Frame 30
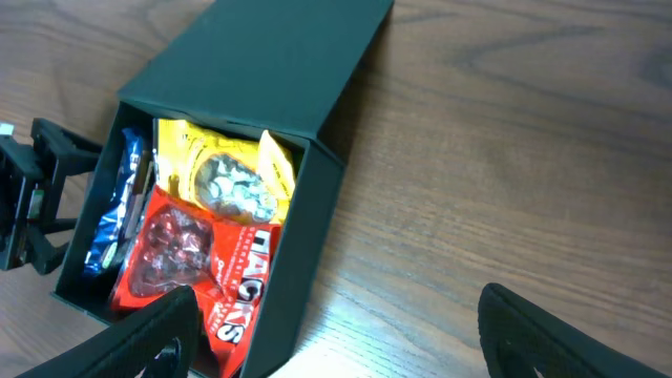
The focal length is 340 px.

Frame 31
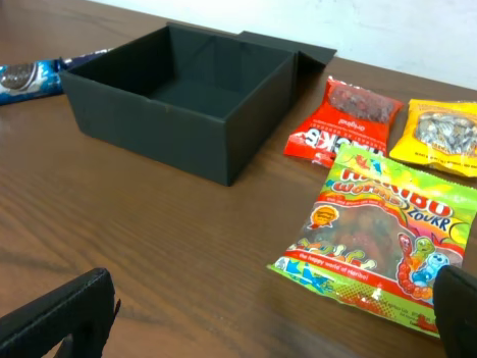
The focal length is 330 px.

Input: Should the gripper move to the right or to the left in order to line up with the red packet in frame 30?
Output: left
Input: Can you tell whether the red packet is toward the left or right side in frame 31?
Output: right
